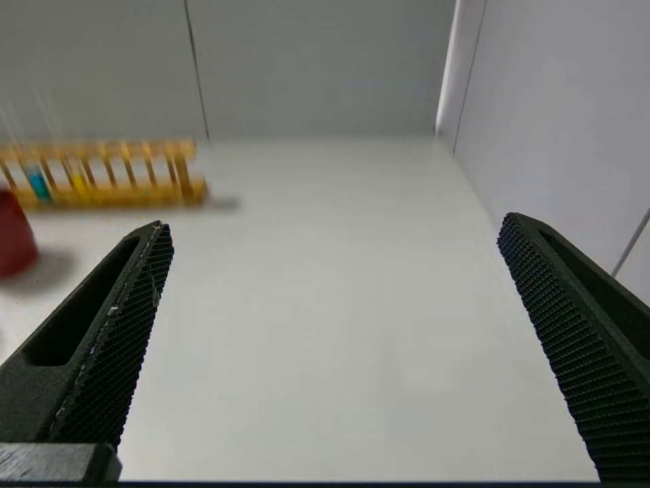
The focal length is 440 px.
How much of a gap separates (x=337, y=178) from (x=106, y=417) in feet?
1.977

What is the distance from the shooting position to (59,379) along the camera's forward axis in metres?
0.071

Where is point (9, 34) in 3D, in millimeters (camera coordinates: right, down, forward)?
(-485, -322, 649)

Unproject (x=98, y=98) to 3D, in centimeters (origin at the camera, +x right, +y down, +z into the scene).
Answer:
(-38.0, -24.4, 71.9)

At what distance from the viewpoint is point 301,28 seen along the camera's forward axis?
0.666m

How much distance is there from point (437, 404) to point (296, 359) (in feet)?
0.419

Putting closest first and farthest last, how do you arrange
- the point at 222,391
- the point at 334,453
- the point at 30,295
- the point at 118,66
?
the point at 334,453, the point at 222,391, the point at 30,295, the point at 118,66

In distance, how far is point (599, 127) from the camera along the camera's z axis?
37.4 cm

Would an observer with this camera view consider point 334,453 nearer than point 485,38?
Yes

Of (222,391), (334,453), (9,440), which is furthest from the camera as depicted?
(222,391)

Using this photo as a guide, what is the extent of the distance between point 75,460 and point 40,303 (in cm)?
48.9

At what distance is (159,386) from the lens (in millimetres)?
379

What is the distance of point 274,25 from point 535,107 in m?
0.398

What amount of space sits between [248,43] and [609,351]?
0.698 m

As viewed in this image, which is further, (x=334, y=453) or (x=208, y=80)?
(x=208, y=80)

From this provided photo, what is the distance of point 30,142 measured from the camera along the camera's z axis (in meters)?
0.763

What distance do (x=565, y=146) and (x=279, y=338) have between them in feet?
1.066

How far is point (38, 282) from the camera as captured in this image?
0.484m

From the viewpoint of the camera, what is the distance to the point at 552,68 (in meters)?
0.440

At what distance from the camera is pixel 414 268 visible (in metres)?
0.509

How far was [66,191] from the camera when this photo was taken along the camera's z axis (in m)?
0.601

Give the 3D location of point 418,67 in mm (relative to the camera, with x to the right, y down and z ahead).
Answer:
(147, -281, 714)
